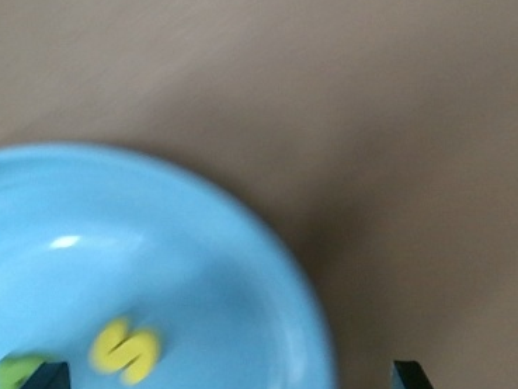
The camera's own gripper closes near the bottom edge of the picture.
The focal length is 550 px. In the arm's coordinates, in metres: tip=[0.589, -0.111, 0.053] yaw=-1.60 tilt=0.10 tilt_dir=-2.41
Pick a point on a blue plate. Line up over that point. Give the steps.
Blue plate: at (14, 252)
Going straight down, the gripper lands at: (231, 307)
Offset right in the picture ≈ -0.083 m
Offset up in the picture ≈ 0.025 m
Picture right, in the arm's axes = (cos(yaw), sin(yaw)) = (cos(-1.60), sin(-1.60)) = (-0.029, -1.000)
Picture up, in the arm's axes = (-sin(yaw), cos(yaw)) = (1.000, -0.029)
Move = offset right × picture right + offset up × picture up = -0.083 × (-0.029, -1.000) + 0.025 × (1.000, -0.029) = (0.027, 0.082) m
Target = tip + move = (0.589, -0.111) + (0.027, 0.082) = (0.616, -0.029) m
Distance to move = √(0.027² + 0.082²) = 0.086 m
Lined up already (within 0.02 m)? 0.086 ≥ 0.02, so no
